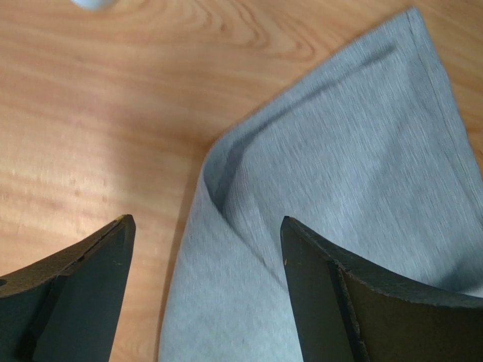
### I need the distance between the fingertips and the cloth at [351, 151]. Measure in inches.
Around 4.7 inches, I'd say.

